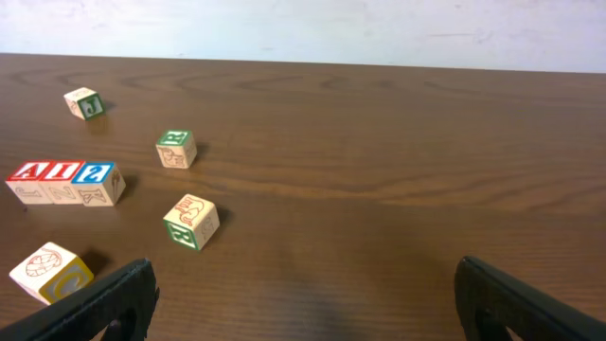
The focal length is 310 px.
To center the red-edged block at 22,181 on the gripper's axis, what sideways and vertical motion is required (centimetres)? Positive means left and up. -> 25.2, -5.3
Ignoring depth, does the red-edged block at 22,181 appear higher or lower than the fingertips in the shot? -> higher
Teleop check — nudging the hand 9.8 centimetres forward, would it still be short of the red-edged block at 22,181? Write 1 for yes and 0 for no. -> 1
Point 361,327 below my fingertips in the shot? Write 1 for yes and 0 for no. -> 1
